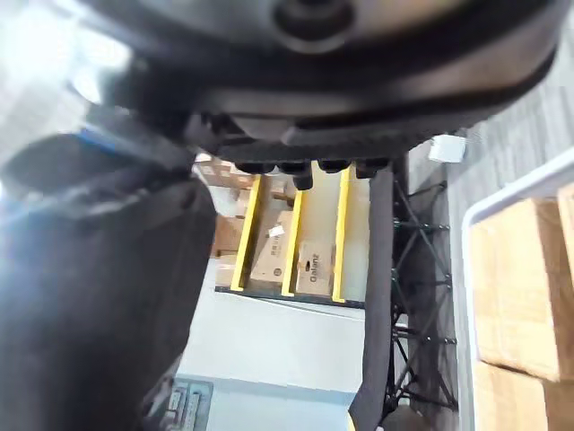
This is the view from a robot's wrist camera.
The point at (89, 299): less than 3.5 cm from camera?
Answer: no
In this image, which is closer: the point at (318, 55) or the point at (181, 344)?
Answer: the point at (318, 55)
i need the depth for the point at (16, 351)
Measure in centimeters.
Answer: 4 cm
